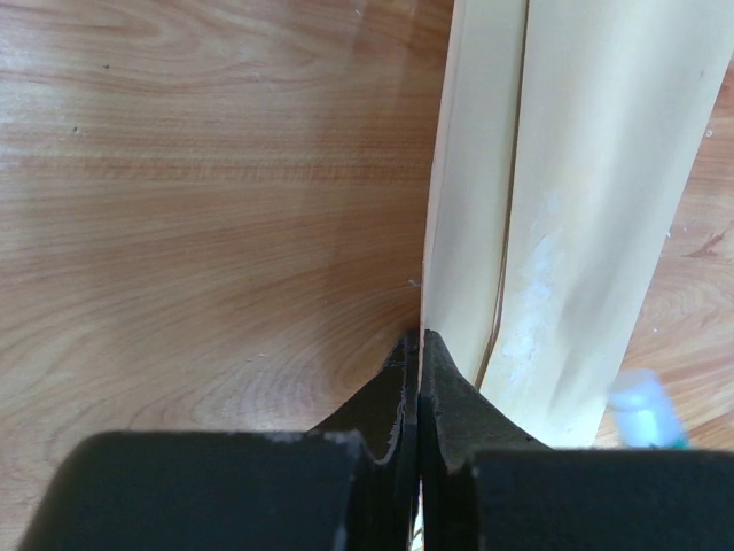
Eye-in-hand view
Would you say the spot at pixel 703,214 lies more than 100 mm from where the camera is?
yes
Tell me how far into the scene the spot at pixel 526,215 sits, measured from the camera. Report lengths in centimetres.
It's 14.6 cm away.
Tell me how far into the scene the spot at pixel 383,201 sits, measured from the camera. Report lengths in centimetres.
12.6 cm or so.
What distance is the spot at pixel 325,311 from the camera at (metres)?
Estimated at 0.134 m.
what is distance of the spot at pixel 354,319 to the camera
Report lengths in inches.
Around 5.5 in.
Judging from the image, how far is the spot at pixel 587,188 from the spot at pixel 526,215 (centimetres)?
Roughly 2.5 cm in a straight line.
